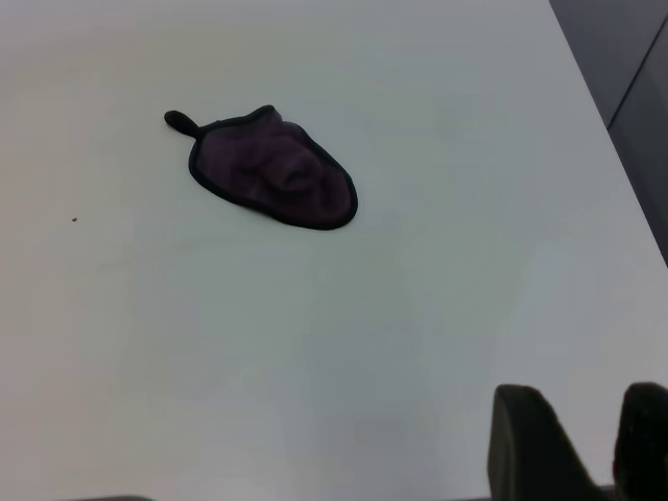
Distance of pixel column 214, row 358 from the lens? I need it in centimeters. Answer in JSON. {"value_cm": 50.9}
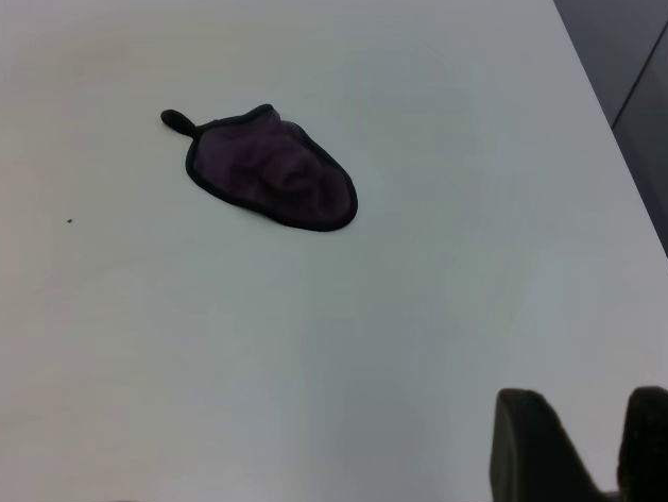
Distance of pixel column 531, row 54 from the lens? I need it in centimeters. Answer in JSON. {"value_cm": 72.4}
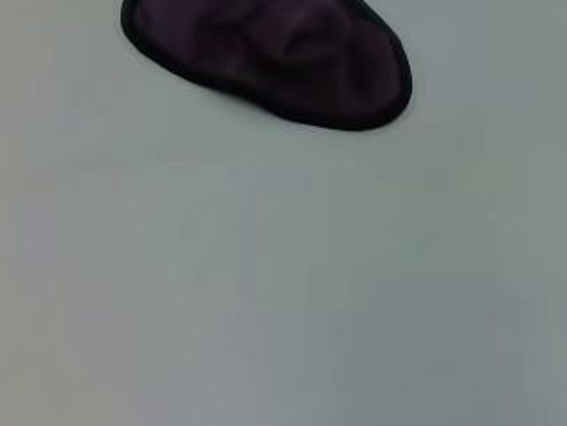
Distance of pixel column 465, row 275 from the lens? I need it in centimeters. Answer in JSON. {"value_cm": 53.2}
